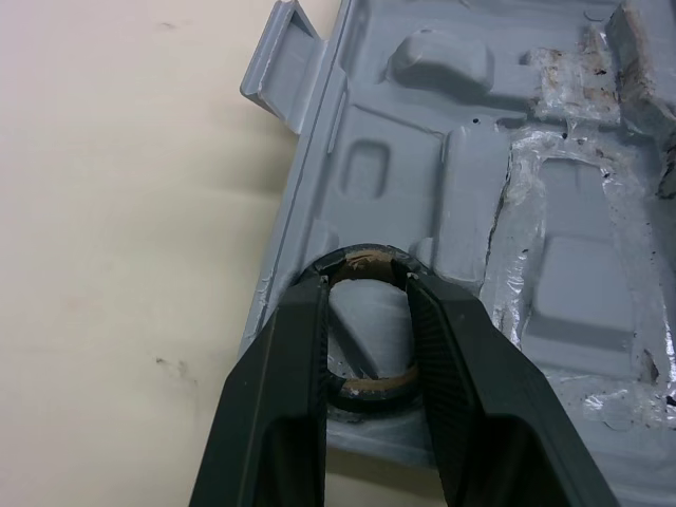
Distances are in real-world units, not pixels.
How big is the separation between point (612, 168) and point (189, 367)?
0.474 ft

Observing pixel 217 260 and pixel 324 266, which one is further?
pixel 217 260

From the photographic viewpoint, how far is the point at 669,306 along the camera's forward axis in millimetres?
110

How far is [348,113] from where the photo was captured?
143 millimetres

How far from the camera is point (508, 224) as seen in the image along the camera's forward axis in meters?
0.124

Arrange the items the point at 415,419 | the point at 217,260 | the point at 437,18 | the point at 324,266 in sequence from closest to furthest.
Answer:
the point at 415,419, the point at 324,266, the point at 217,260, the point at 437,18

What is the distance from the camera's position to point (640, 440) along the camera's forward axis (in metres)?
0.098

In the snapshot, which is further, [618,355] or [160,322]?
[160,322]

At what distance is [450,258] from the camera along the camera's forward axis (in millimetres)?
109

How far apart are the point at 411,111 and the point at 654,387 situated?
107 millimetres

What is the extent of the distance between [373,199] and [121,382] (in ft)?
0.306

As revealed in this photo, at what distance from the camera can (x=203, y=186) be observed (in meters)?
0.148

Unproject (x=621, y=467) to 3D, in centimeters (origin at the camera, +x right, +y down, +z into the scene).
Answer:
(6.7, 5.1, 9.5)

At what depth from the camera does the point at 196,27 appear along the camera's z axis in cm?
18.8

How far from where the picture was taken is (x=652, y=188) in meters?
0.125

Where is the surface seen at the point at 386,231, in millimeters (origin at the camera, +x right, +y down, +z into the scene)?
(15, -6, 123)

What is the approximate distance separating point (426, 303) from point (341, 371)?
30 mm

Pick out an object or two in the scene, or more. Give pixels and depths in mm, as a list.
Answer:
- black tape roll (363, 392): 88 mm
